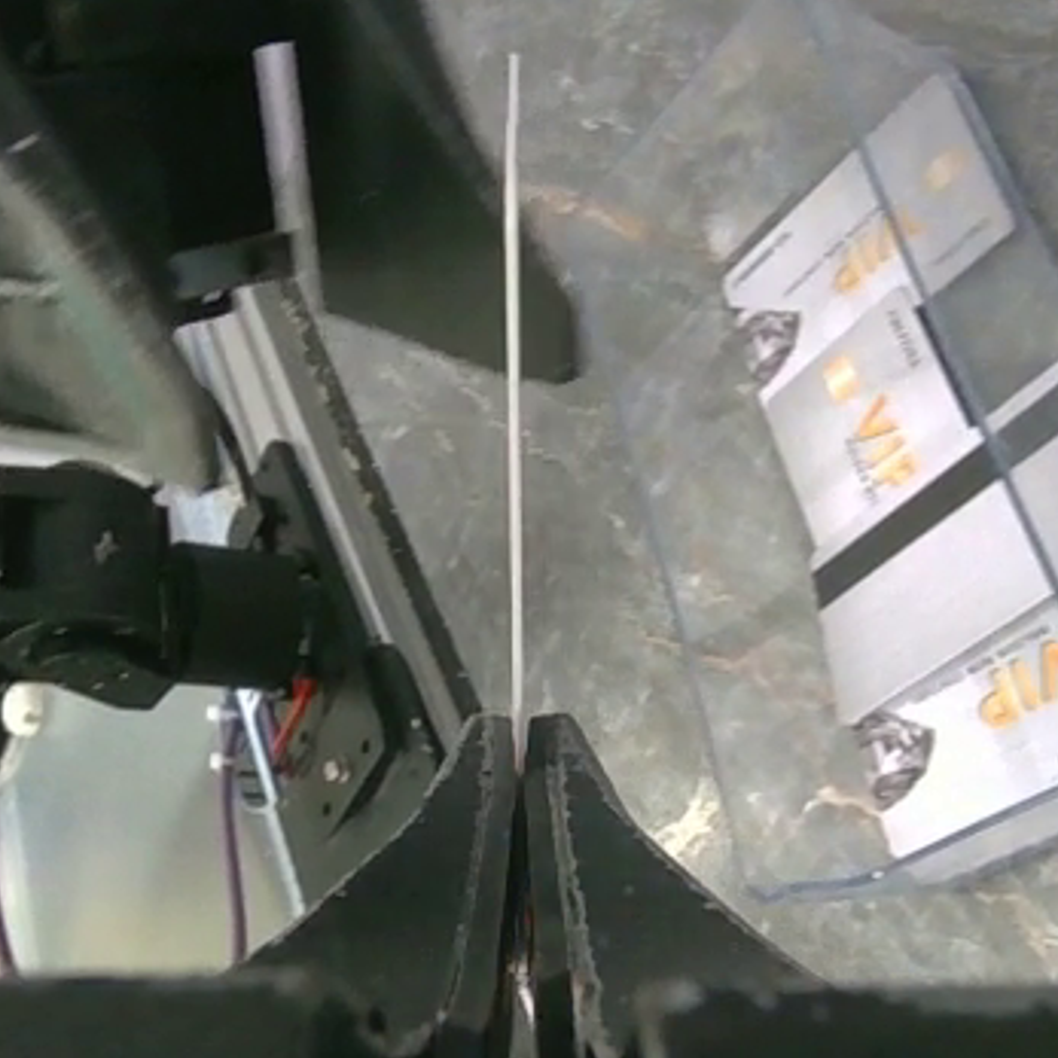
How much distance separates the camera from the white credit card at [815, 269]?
37 cm.
